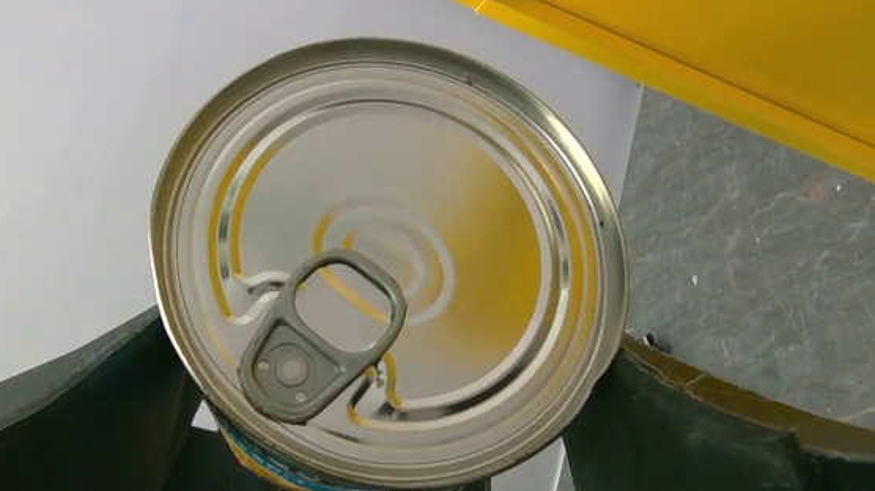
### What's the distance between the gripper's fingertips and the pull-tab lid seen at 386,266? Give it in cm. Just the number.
4.1

